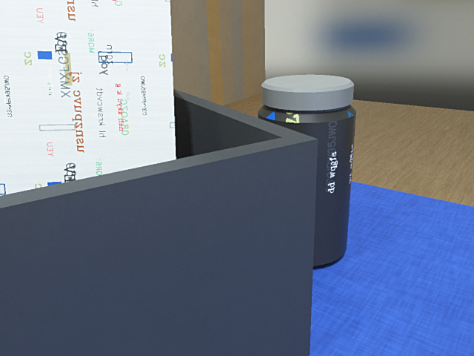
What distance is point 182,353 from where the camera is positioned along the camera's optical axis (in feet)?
0.599

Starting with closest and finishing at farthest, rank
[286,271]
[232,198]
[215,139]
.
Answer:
[232,198], [286,271], [215,139]

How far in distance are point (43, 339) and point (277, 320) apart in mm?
105

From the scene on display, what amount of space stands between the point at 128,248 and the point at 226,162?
0.048m

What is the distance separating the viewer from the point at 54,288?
14.5 cm

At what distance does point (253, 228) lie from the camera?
0.182 metres

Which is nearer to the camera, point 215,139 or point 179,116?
point 215,139

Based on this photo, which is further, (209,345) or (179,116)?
(179,116)

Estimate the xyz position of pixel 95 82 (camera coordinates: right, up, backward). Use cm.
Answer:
(-6.5, 4.4, -19.6)

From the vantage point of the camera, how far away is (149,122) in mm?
204

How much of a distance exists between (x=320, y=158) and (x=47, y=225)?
6.88 inches

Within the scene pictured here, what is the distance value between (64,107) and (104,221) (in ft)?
0.245

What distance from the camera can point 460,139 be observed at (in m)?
3.181

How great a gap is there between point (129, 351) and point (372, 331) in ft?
0.467

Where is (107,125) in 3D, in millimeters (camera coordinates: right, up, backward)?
(-60, 24, -200)

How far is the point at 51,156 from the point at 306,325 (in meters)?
0.150

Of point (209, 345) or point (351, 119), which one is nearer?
point (209, 345)

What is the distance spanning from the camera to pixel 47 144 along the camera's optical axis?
7.67 inches

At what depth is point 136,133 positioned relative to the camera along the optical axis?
0.668 feet

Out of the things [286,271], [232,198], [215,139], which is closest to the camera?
[232,198]

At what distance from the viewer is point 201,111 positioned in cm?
25.7

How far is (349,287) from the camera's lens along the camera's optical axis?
28.2cm

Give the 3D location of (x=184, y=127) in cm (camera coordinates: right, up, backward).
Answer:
(-3.5, 3.4, -28.5)
